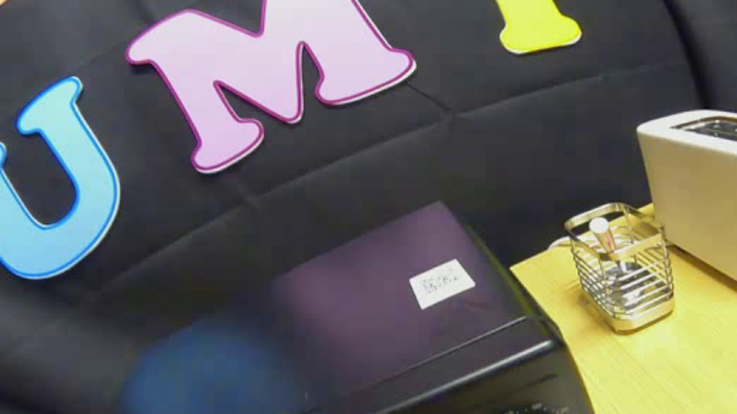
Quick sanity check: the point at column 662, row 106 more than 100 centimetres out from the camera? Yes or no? no
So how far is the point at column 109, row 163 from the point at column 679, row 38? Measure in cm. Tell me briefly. About 100 centimetres apart.
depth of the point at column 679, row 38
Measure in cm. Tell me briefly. 69 centimetres from the camera.
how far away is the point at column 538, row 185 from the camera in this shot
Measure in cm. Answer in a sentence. The point at column 538, row 185 sits about 70 centimetres away.
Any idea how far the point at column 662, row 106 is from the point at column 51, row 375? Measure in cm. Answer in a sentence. My estimate is 122 centimetres.
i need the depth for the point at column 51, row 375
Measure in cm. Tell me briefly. Estimated at 64 centimetres.
